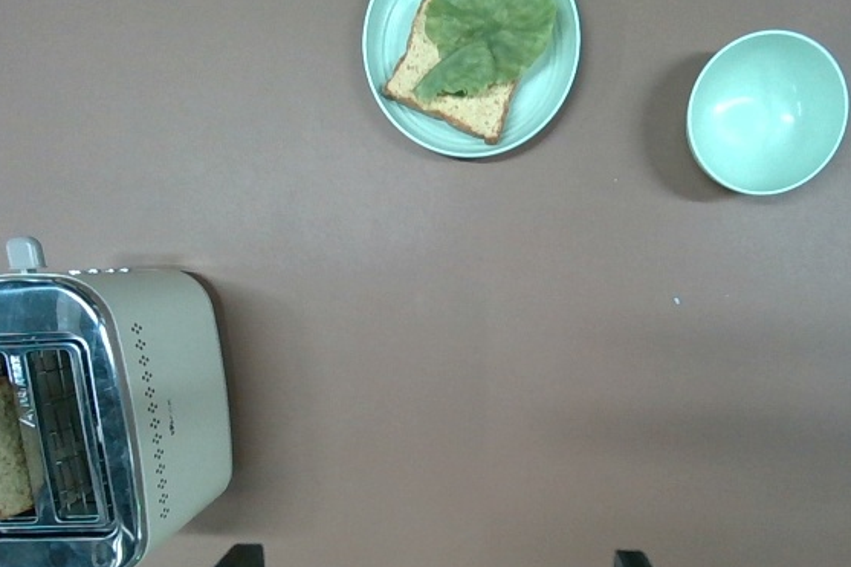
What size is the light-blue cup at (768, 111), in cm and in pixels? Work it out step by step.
True span ≈ 13.4 cm
Edge pixels: (768, 31), (768, 193)
Span in the image = 193 − 31 = 162 px
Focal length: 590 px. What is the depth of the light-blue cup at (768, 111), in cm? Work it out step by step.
Depth = focal length × true span / span in the image = 590 × 13.4 / 162 = 48.8 cm
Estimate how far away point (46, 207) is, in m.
0.606
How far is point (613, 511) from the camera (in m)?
0.626
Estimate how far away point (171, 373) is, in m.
0.515
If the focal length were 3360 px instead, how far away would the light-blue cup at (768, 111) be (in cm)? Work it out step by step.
Depth = focal length × true span / span in the image = 3360 × 13.4 / 162 = 277.9 cm
